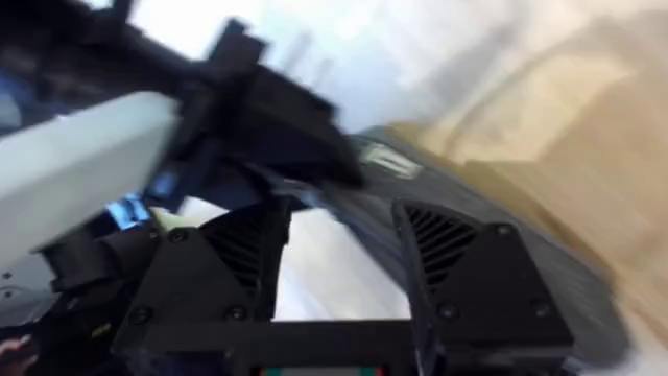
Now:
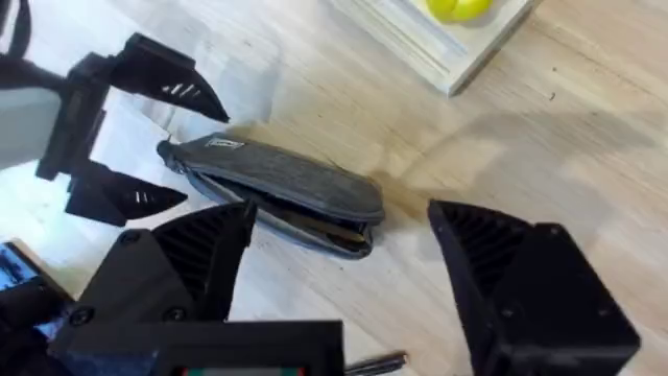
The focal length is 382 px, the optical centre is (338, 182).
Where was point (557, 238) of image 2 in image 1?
on the gripper
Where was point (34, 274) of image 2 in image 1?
[148, 217]
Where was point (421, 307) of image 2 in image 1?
out of view
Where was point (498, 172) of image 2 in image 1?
out of view
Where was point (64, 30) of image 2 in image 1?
out of view
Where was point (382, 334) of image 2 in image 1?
out of view
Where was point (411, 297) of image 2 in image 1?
out of view
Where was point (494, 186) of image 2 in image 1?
out of view
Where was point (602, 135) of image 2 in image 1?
out of view
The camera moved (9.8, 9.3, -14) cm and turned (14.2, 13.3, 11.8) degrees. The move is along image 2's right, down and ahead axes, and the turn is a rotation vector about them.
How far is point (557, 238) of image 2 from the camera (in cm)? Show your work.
Match in image 1: it moves with the camera, so can't triangulate
Depth by eye ≈ 13.5 cm
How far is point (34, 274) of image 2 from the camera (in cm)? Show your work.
Match in image 1: (148, 217)
Lens distortion: small
Corrected for the turn = (148, 217) rotated by (-14.2, -13.3, -11.8) degrees = (25, 391)
Parallax in y = 391 − 274 = 117 px
Pixels from centre = 391 − 182 = 209 px
Depth = (focal length × move down − pixels from centre × move ahead) / parallax = (382 × 9.3 − 209 × (-14)) / 117 = (3552.6 − (-2926)) / 117 = 6478.6 / 117 = 55.4 cm
